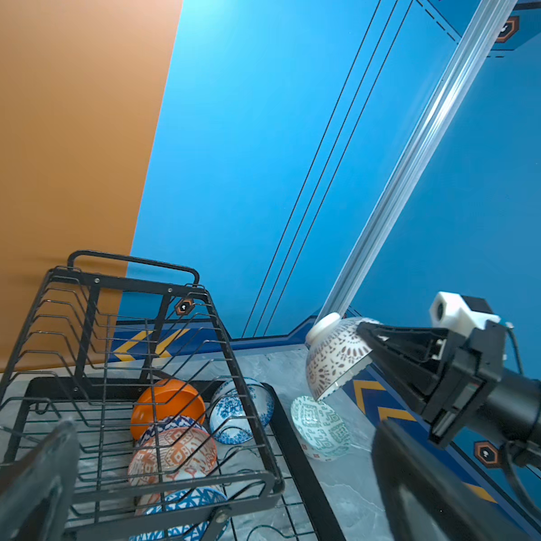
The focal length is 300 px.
(1) How far is the orange bowl seen at (x=176, y=399) displaced sideways from the gripper fingers in inches? Answer in JSON. Count right as positive.
Solution: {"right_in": -2.8}
(2) Along the gripper's pointing direction, how far is the fingertip plane from the orange bowl seen at (x=176, y=399) in inches? Answer in JSON.
Solution: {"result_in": 10.3}
